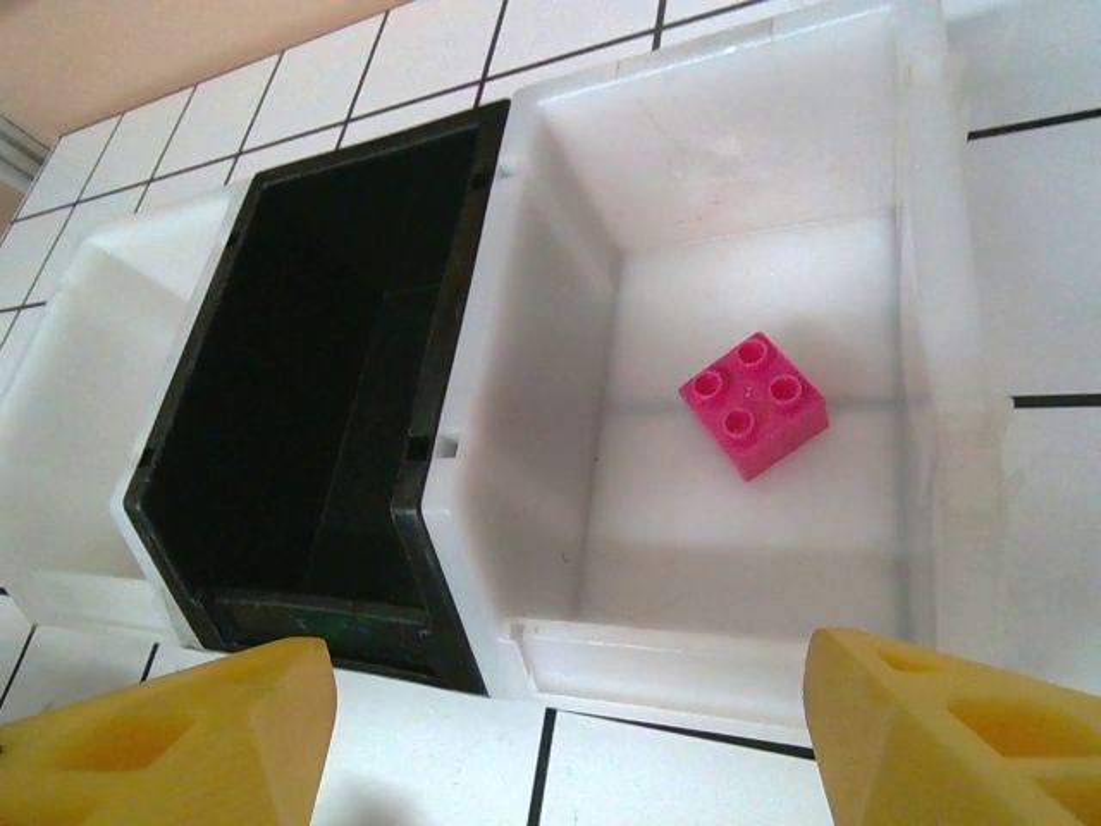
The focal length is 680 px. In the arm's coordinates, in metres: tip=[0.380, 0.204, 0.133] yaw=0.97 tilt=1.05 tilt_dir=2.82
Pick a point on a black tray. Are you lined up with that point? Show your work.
Black tray: at (291, 345)
Spot straight below the gripper: (722, 729)
Gap right in the picture ~ -0.149 m
Gap up in the picture ~ 0.147 m
Picture right, in the arm's axes = (cos(yaw), sin(yaw)) = (cos(0.97), sin(0.97)) = (0.565, 0.825)
Picture up, in the arm's axes = (-sin(yaw), cos(yaw)) = (-0.825, 0.565)
Move = gap right * picture right + gap up * picture up = -0.149 * (0.565, 0.825) + 0.147 * (-0.825, 0.565) = (-0.205, -0.040) m
Goal = tip + move = (0.380, 0.204) + (-0.205, -0.040) = (0.175, 0.164) m
Distance to move = sqrt((-0.205)**2 + (-0.040)**2) = 0.209 m
Lined up (within 0.02 m)? 0.209 >= 0.02, so no
